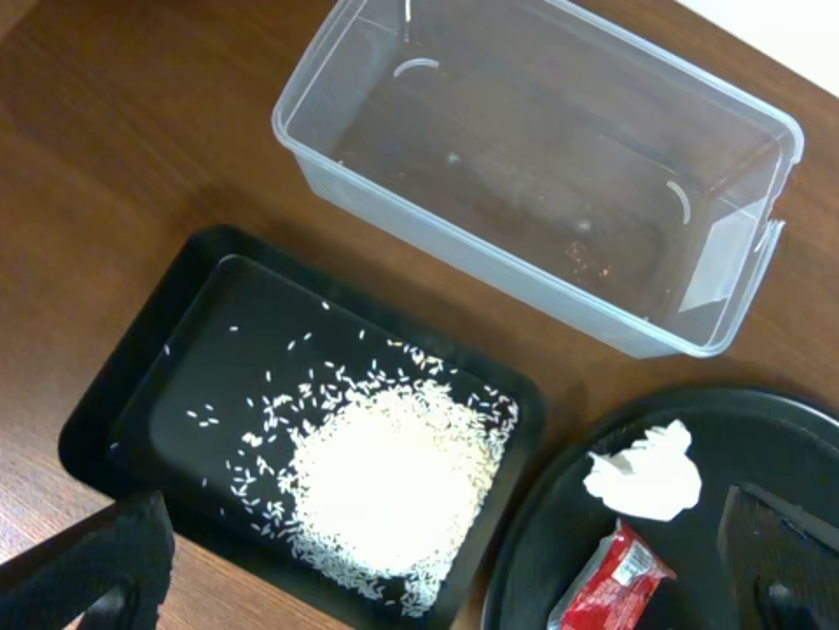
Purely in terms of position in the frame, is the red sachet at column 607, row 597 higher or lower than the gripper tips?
Lower.
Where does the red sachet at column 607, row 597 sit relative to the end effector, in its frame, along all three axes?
Right: 106 mm, down: 267 mm, forward: 190 mm.
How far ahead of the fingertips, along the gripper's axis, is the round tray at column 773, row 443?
275 mm.
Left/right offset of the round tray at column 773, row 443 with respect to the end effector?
Right: 246 mm.
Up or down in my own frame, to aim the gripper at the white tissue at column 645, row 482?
Down.
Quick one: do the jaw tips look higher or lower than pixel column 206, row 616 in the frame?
Higher.
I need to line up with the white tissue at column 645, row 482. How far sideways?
Right: 131 mm.
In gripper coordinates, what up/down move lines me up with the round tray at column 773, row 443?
Down: 205 mm.
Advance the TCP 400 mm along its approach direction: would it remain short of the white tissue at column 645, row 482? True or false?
False.
